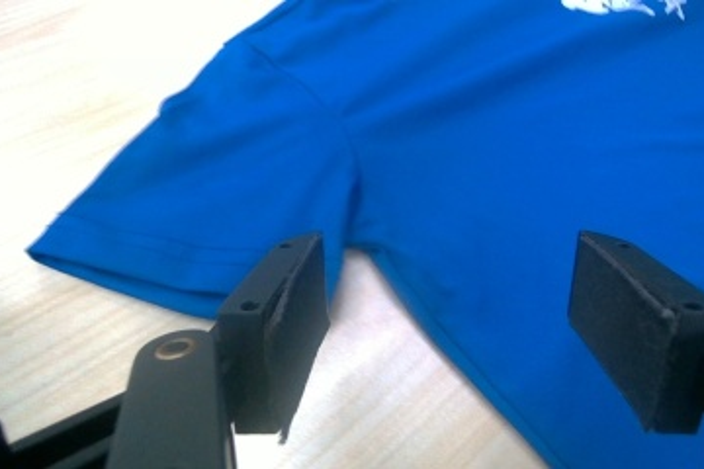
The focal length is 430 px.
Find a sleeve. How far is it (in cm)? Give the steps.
Position in the image: (229, 180)
Edges: (151, 301), (327, 112)
Apparent size = √((327 − 151)² + (301 − 112)²) = 258 px
Physical size ≈ 11.5 cm
Depth = focal length × physical size / apparent size = 430 × 11.5 / 258 = 19.2 cm
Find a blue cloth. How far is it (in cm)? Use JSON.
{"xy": [448, 131], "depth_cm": 21.0}
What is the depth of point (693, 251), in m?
0.184
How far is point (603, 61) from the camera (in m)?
0.246
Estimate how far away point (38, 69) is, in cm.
21.7
